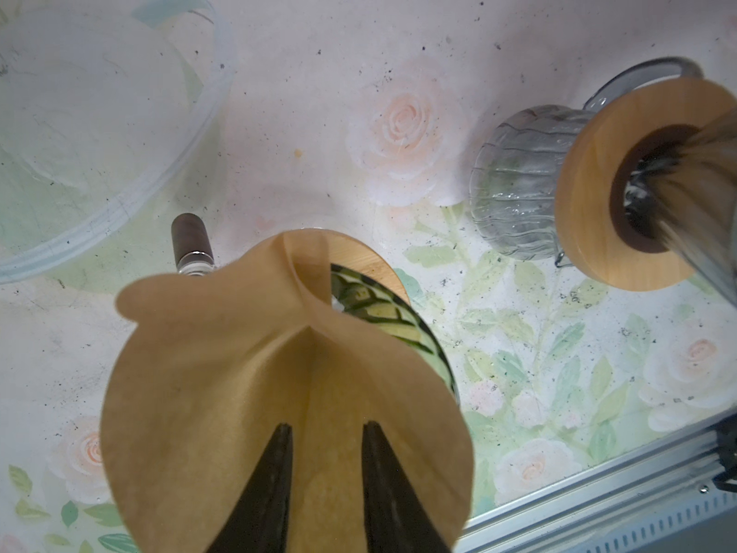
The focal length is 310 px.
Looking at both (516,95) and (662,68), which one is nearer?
(662,68)

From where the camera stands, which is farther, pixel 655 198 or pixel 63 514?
pixel 63 514

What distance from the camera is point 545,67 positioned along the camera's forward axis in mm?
262

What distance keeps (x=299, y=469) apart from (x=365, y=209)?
18.9 centimetres

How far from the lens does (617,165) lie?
17.1 centimetres

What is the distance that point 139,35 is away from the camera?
0.20 metres

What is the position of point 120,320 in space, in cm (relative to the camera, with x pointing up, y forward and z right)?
(-3.6, 24.0, -21.2)

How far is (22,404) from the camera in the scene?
0.24 meters

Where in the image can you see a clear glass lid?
(79, 144)

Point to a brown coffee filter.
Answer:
[232, 363]

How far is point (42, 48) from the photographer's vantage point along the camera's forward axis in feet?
0.61

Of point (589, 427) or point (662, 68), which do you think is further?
point (589, 427)

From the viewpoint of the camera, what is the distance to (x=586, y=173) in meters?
0.17

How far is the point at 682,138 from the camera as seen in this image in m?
0.17

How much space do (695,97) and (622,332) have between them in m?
0.23

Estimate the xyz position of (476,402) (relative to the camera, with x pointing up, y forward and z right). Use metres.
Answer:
(-0.115, 0.327, 0.103)

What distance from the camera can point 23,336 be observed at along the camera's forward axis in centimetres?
22.7

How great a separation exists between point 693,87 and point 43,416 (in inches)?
19.45

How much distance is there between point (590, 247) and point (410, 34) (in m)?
0.19
